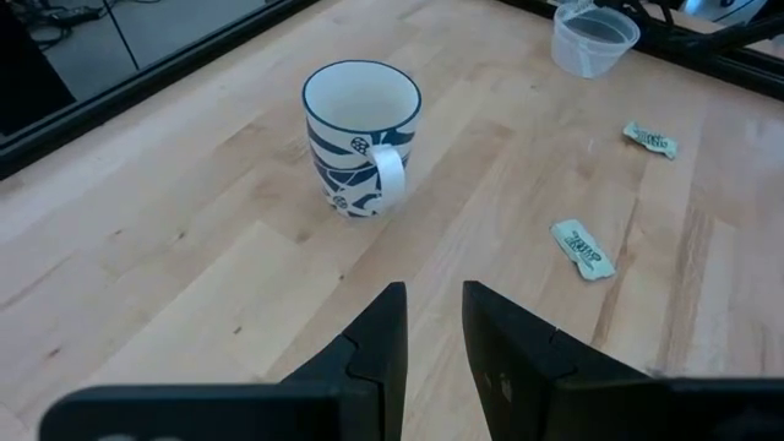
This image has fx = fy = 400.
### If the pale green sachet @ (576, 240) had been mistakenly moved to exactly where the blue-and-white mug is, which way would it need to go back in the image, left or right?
right

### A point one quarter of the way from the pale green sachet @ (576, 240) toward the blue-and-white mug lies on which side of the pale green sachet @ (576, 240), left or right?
left

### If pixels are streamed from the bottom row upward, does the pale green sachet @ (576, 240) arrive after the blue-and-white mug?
no

